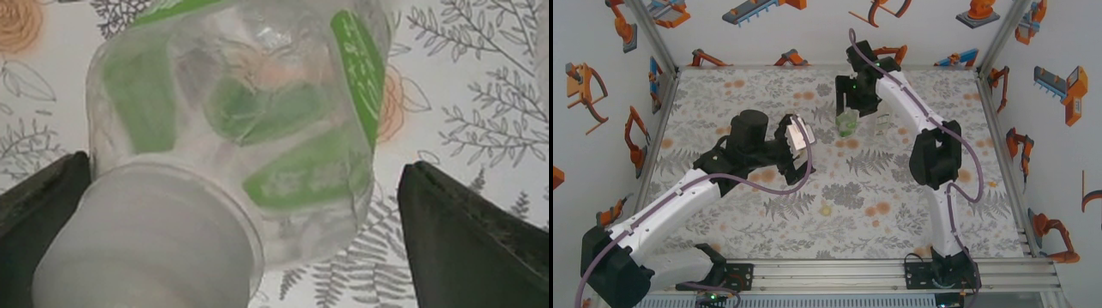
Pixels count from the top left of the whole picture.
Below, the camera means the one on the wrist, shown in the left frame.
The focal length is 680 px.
<question>Exercise: find the lateral displacement from the fingertips to the whitish cap at x=149, y=278. [centimetres]</question>
<answer>From here, 1.3 centimeters to the left.</answer>
<question>How far is the fingertip position from the squat green-tinted bottle at x=257, y=77, in centimetres?</question>
<answer>3.1 centimeters from the fingertips.</answer>
